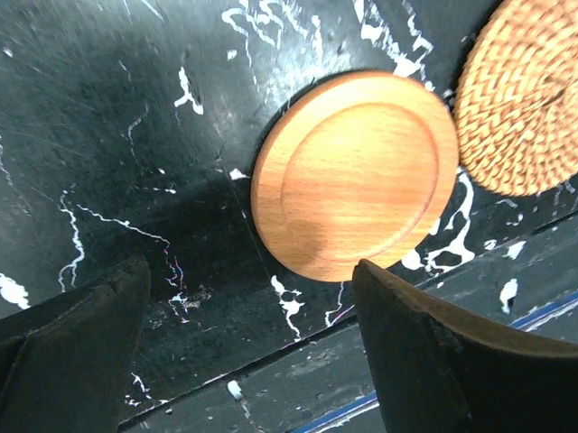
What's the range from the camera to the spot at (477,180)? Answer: about 7.2 inches
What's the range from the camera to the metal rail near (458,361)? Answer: about 3.0 inches
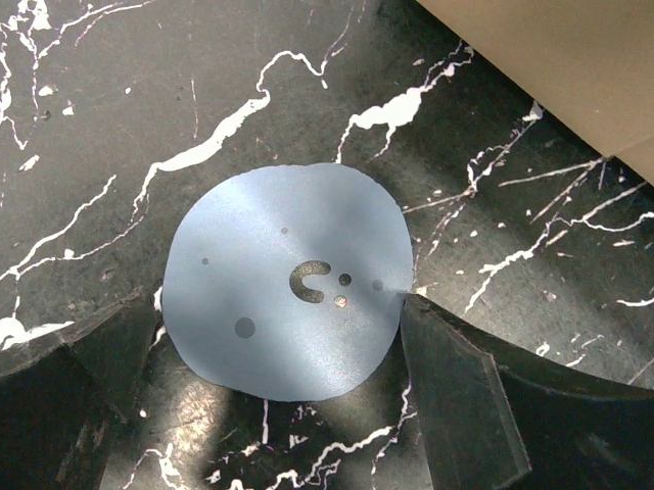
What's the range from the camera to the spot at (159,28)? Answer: about 6.5 inches
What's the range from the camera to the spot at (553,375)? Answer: about 3.1 inches
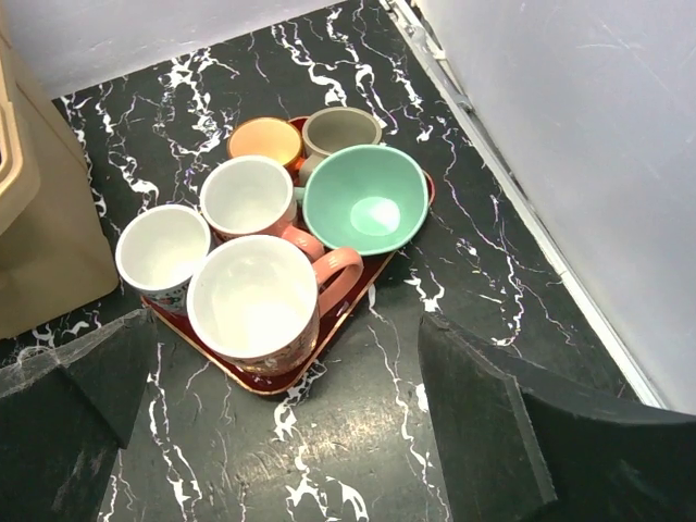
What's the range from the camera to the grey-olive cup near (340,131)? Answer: about 16.7 inches
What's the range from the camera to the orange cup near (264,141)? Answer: about 15.8 inches
